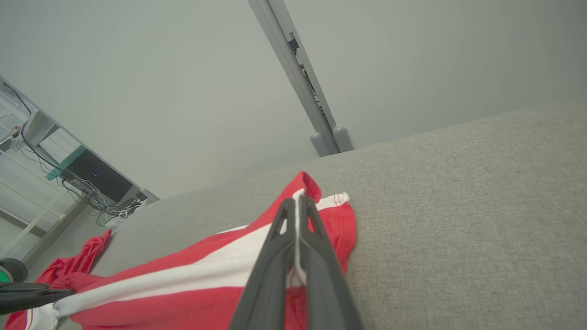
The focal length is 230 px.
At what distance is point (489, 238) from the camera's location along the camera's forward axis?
17.8 cm

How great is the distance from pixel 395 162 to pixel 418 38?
0.337m

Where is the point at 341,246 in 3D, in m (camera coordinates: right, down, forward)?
(0.047, 0.062, 0.222)

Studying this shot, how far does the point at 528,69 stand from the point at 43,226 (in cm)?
332.3

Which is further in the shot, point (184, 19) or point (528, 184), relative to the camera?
point (184, 19)

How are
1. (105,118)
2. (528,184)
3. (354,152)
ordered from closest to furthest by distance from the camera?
1. (528,184)
2. (354,152)
3. (105,118)

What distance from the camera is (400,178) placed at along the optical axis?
26.3 centimetres

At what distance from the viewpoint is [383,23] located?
0.444 meters

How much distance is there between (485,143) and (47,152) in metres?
2.389

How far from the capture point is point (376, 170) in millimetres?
290

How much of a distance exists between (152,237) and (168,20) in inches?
20.00

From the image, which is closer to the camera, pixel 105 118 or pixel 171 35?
pixel 171 35

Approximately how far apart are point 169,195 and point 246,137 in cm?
60.5

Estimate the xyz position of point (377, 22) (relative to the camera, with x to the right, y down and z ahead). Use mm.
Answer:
(167, -325, 445)

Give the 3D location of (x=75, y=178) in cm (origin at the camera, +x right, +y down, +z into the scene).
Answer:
(-158.2, -4.3, 158.6)

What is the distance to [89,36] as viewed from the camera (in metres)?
0.588

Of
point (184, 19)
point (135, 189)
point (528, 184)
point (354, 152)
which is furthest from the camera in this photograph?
point (135, 189)

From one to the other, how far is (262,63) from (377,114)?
32.1cm

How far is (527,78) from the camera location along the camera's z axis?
445 mm

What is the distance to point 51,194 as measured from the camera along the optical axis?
210.8 centimetres

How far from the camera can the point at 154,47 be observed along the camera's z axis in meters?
0.583

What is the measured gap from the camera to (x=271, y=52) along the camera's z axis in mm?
537

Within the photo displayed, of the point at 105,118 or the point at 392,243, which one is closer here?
the point at 392,243
